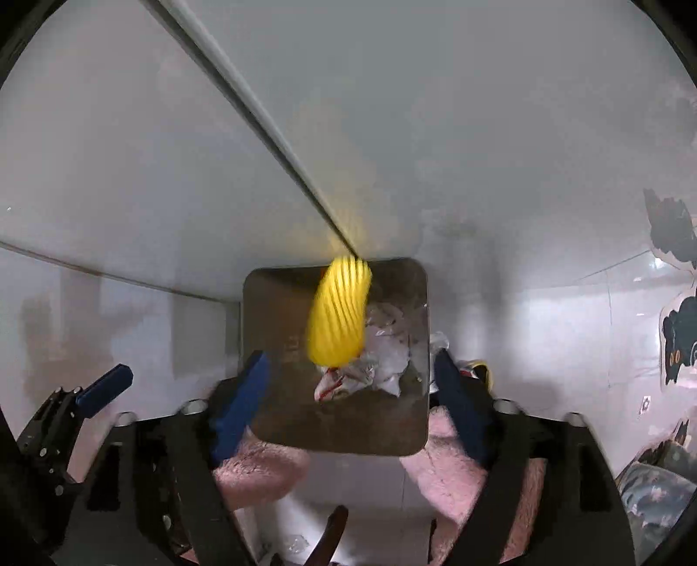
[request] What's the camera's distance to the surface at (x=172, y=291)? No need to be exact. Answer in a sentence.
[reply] The surface at (x=172, y=291) sits about 42 centimeters away.
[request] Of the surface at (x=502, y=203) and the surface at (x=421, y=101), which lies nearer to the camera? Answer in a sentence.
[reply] It looks like the surface at (x=421, y=101) is nearer.
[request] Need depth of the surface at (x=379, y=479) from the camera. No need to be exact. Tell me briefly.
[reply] Estimated at 48 centimeters.
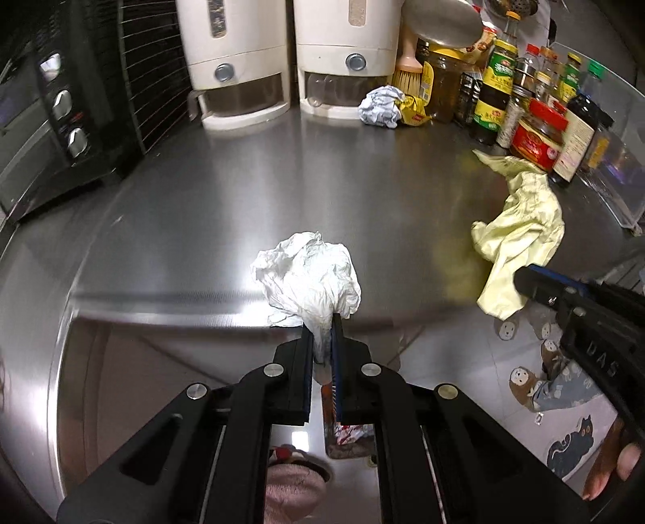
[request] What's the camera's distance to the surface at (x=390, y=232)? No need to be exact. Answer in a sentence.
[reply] The surface at (x=390, y=232) sits about 21 centimeters away.
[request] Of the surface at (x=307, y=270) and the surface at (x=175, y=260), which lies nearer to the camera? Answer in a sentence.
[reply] It looks like the surface at (x=307, y=270) is nearer.
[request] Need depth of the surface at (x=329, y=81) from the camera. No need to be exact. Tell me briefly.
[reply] Estimated at 28 centimeters.
